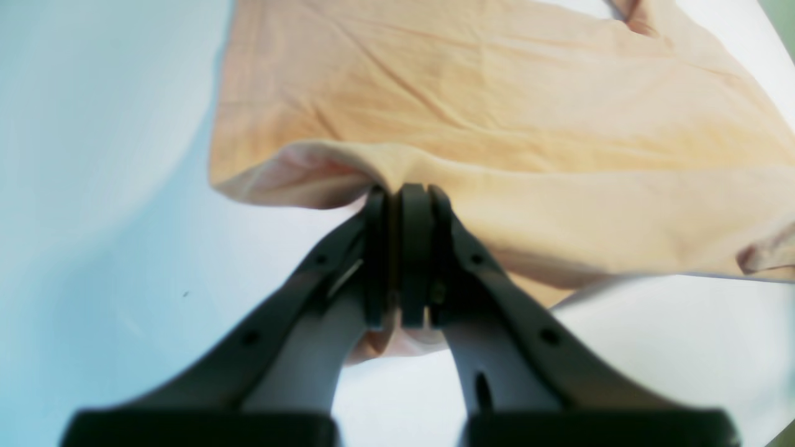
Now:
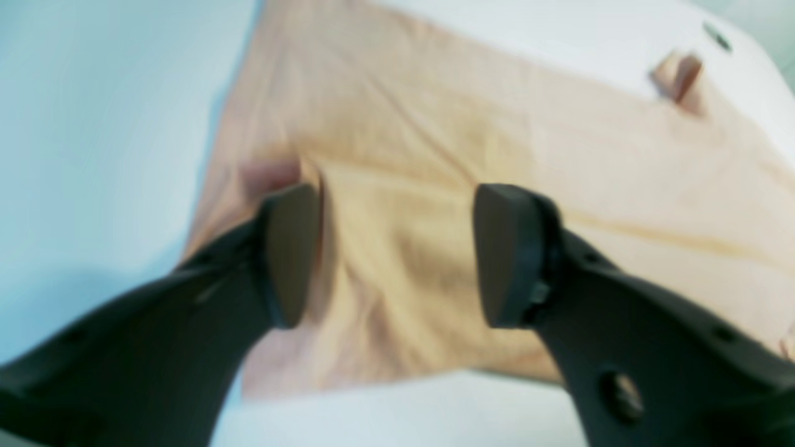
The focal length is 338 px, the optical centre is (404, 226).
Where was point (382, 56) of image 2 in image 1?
[348, 5]
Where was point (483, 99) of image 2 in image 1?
[440, 35]
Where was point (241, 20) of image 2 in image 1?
out of view
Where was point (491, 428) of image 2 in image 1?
hidden
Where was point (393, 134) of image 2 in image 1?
[362, 73]
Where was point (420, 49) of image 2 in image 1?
out of view
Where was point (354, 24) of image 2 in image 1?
out of view
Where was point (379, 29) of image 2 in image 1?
out of view
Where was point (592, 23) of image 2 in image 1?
out of view
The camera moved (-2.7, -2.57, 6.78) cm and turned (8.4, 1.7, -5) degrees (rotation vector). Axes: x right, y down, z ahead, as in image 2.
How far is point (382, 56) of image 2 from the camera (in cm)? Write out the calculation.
In image 1: (348, 5)
Lens distortion: small
Corrected for the turn = (348, 5) rotated by (-8.4, -1.7, 5) degrees = (359, 65)
Shift in x = 359 − 382 = -23 px
Pixels from centre = 359 − 404 = -45 px
Depth = (focal length × move right − pixels from centre × move ahead) / shift = (338 × (-2.7) − (-45) × 6.78) / (-23) = (-912.6 − (-305.1)) / (-23) = -607.5 / (-23) = 26.4 cm
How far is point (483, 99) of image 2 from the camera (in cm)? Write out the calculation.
In image 1: (440, 35)
Lens distortion: small
Corrected for the turn = (440, 35) rotated by (-8.4, -1.7, 5) degrees = (441, 99)
Shift in x = 441 − 483 = -42 px
Pixels from centre = 441 − 404 = 37 px
Depth = (focal length × move right − pixels from centre × move ahead) / shift = (338 × (-2.7) − 37 × 6.78) / (-42) = (-912.6 − 250.86) / (-42) = -1163.46 / (-42) = 27.7 cm
